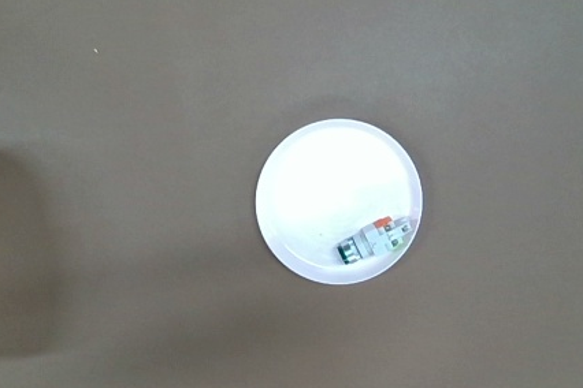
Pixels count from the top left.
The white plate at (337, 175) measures 18.5 cm across.
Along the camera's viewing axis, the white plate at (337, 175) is 59.6 cm out.
